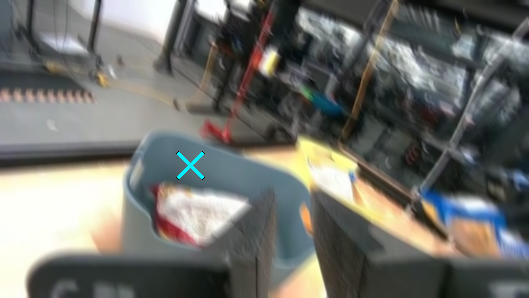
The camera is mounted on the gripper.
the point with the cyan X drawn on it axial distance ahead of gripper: 8 in
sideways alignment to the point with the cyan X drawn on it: 4 in left
